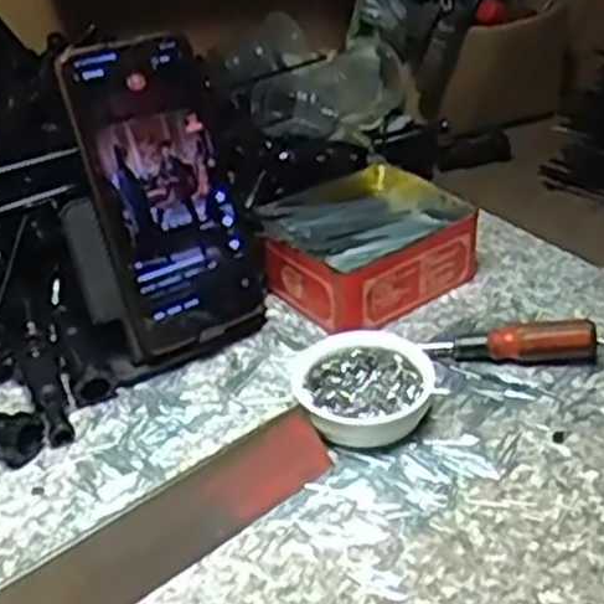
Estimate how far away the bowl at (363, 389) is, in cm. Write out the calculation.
Opposite edges: (290, 389), (435, 389)
Real span parallel to the image plane: about 7.6 cm
Span in the image = 435 - 290 = 145 px
Focal length: about 930 px
Depth = focal length * real span / span in the image = 930 * 7.6 / 145 = 48.7 cm
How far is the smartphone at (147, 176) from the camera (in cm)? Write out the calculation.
Opposite edges: (128, 39), (205, 340)
Real span parallel to the image plane: about 17.2 cm
Span in the image = sqrt((205 - 128)^2 + (340 - 39)^2) = 311 px
Depth = focal length * real span / span in the image = 930 * 17.2 / 311 = 51.4 cm
